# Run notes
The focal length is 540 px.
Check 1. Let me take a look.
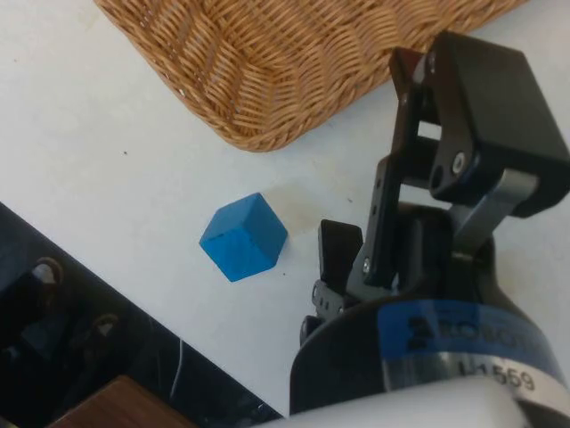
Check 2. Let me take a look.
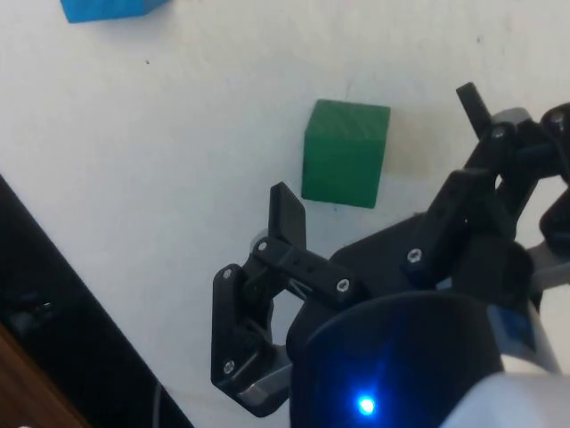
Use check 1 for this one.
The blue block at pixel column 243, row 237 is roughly three inches across.
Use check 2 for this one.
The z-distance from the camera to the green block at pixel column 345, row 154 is thirteen inches.
